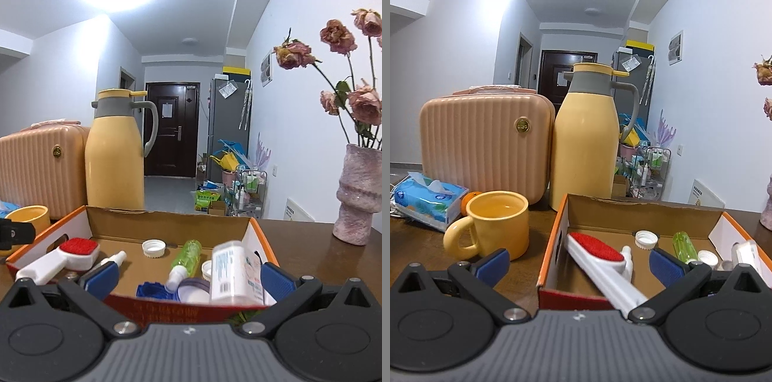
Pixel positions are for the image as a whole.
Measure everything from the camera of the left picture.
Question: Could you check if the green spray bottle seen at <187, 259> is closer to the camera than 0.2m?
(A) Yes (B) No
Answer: B

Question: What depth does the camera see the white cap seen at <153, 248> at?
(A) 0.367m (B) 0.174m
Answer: A

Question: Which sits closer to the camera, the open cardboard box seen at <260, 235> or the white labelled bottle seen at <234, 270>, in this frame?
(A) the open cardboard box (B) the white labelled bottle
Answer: B

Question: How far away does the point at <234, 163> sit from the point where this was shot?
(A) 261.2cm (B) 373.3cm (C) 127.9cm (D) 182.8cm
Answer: A

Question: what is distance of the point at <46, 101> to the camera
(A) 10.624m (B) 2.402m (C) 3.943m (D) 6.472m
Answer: B

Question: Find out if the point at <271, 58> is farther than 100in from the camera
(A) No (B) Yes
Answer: A

